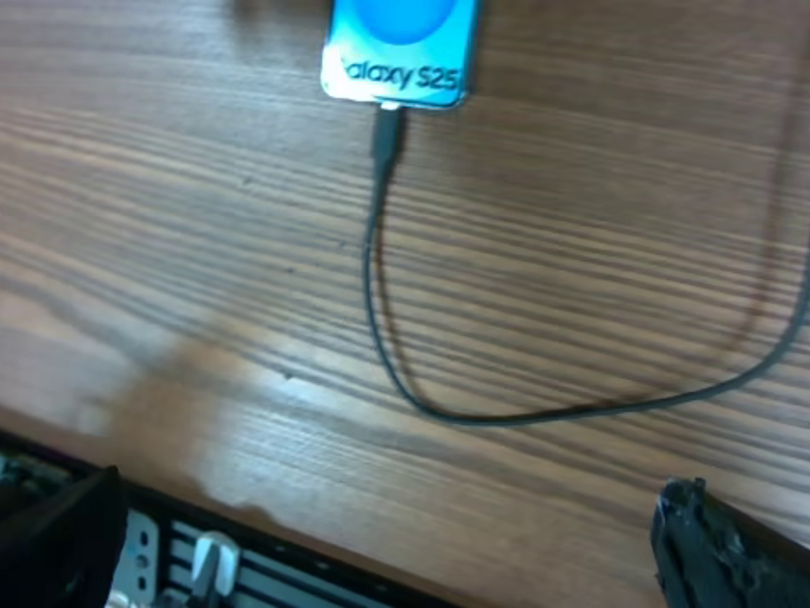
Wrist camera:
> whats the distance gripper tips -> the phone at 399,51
approximately 21.4 cm
